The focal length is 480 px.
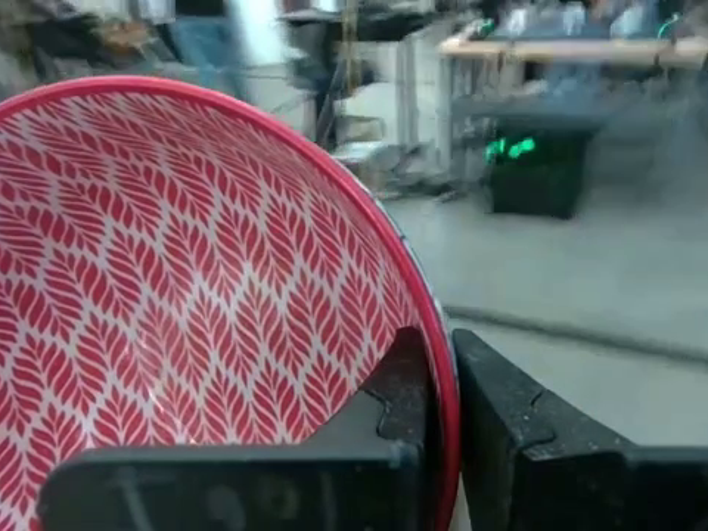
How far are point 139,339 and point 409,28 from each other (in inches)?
98.41

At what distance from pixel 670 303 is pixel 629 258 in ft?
1.00

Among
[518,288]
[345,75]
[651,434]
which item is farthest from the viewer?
[345,75]

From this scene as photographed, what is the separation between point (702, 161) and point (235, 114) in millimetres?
3365

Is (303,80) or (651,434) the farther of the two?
(303,80)

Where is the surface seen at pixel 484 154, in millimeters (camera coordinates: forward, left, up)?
(2235, -616, 524)

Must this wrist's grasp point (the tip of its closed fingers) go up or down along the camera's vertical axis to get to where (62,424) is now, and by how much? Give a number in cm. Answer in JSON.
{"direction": "down", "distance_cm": 2.6}

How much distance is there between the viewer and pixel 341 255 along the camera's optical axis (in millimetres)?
125

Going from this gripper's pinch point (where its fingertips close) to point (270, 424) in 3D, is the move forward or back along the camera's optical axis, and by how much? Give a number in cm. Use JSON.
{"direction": "forward", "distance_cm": 3.0}

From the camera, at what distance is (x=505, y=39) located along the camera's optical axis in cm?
200.2

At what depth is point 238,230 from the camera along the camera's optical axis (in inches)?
5.27

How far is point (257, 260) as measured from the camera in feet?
0.45

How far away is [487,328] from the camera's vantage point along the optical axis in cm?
171.2

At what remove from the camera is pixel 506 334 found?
1681mm

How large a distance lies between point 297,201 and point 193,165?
0.03 m

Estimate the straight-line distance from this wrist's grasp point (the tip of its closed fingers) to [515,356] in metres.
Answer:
1.60

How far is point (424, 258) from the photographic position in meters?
2.12

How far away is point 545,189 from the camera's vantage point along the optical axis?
7.026 feet

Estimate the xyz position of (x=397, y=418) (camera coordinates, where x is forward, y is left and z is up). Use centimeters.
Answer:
(6.7, -0.6, -2.1)

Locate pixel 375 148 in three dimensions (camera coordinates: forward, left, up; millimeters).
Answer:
(2790, -127, 677)

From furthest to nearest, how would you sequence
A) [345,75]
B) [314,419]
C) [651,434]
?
1. [345,75]
2. [651,434]
3. [314,419]

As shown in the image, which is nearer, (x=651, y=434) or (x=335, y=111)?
(x=651, y=434)

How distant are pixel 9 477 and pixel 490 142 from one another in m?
2.22

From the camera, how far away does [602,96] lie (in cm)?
216.0

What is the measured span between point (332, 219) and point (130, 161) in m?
0.06

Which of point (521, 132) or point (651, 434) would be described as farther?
point (521, 132)

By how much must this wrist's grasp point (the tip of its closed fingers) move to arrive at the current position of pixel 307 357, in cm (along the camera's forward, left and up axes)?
(2.8, 3.1, -0.6)
